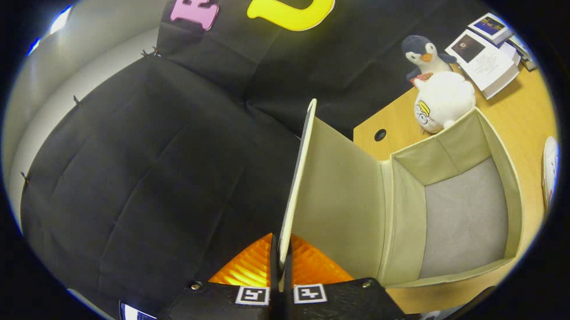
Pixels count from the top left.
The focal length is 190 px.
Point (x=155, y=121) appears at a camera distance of 0.698 metres.
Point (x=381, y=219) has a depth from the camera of 0.241 metres.
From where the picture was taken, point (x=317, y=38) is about 0.583 metres away.
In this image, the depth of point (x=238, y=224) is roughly 0.699 metres.
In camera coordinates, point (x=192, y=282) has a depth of 0.065 metres.
